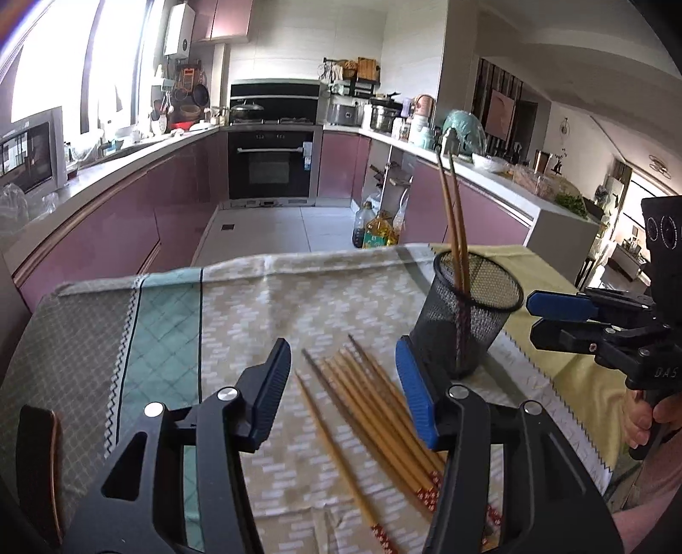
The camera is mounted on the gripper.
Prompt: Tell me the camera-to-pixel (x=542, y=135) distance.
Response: 305cm

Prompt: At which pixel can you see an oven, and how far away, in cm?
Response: (x=269, y=164), 213cm

